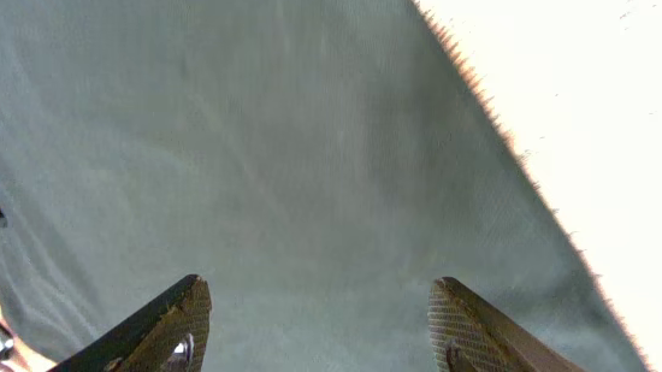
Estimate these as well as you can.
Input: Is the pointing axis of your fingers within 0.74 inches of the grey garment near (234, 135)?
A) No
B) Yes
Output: A
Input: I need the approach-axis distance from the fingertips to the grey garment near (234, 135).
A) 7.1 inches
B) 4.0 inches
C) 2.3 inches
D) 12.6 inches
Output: B
